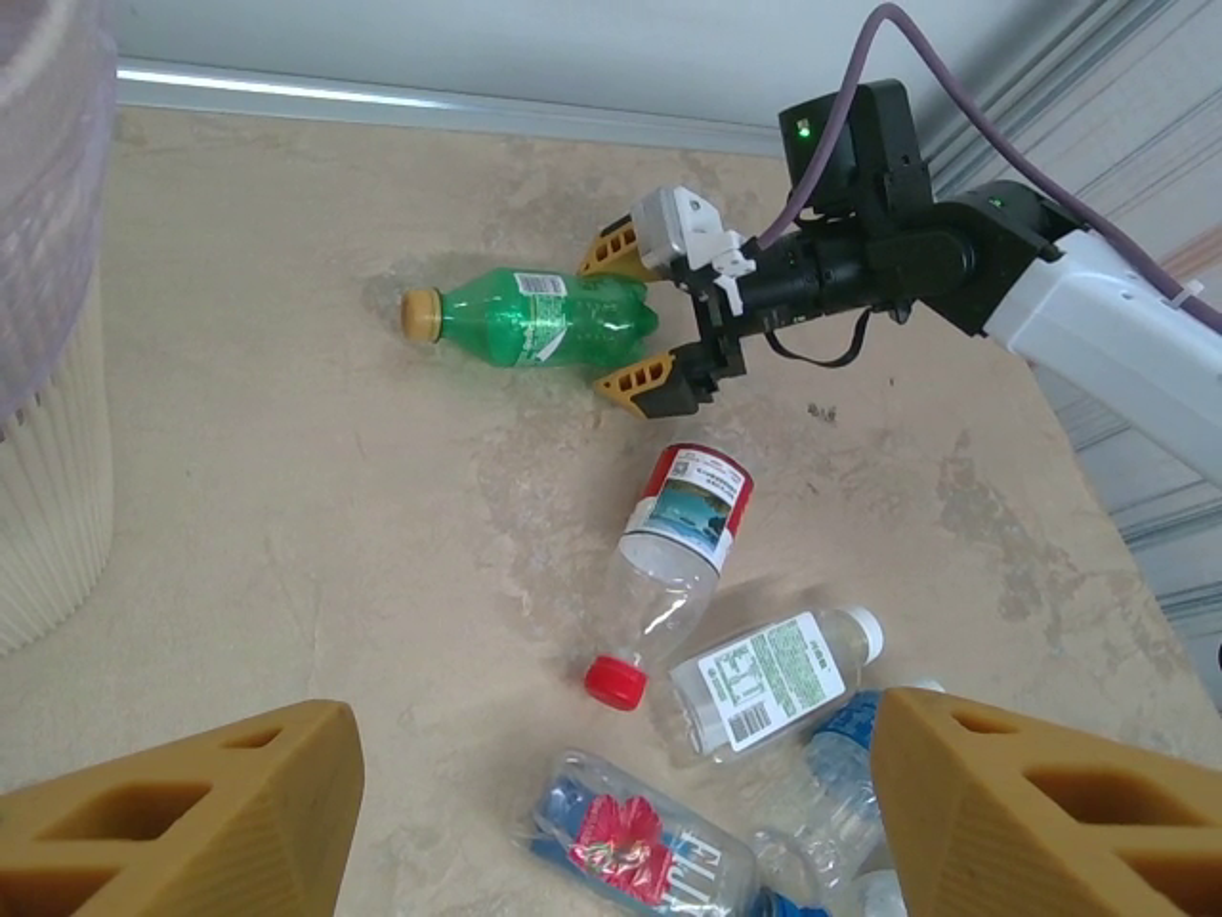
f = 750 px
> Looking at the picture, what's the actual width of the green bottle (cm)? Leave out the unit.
5.7
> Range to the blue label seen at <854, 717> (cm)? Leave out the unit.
44.3
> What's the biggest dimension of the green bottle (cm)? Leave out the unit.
16.7
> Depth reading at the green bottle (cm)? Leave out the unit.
44.0
